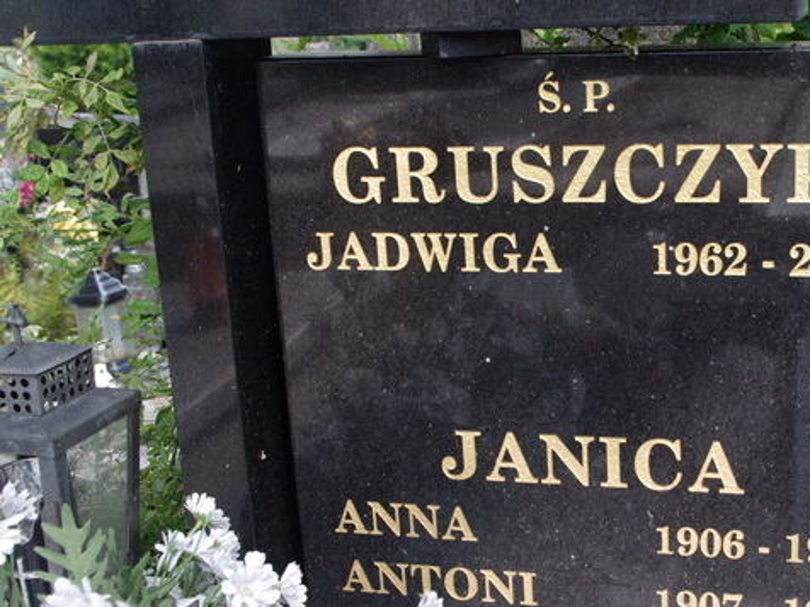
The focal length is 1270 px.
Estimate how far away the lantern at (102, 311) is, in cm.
260.0
